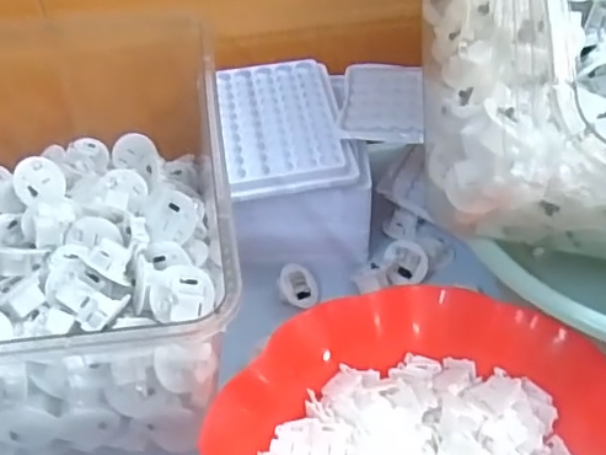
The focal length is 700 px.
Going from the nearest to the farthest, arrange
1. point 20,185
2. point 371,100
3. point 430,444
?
1. point 430,444
2. point 20,185
3. point 371,100

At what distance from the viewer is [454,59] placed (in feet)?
1.239

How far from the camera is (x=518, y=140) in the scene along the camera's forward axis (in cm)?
33.3

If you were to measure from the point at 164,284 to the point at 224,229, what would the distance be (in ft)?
0.156

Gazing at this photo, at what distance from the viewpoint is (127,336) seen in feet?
0.968

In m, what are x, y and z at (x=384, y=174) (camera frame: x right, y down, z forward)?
(0.062, -0.041, 0.533)

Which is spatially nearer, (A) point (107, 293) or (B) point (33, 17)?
(A) point (107, 293)

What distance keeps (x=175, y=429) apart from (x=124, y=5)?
1.027ft

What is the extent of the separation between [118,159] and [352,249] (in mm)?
193

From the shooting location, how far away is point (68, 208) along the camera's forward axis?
1.330 ft

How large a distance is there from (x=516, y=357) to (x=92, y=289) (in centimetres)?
23.7

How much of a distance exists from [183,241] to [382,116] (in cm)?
17.8

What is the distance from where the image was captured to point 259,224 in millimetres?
493

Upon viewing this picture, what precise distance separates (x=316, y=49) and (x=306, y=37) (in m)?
0.013

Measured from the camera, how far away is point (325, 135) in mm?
480

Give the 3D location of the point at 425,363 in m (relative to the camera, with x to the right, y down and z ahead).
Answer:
(0.072, 0.080, 0.413)

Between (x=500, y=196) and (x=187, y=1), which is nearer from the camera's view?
(x=500, y=196)

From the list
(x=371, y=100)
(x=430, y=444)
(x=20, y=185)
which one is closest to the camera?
(x=430, y=444)

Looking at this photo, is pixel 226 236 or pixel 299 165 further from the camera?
pixel 299 165

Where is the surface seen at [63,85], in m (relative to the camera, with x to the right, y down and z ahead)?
(-0.190, -0.112, 0.559)

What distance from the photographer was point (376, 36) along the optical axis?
1.921 ft

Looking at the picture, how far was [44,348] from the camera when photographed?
0.961 ft

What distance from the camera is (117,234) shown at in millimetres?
397
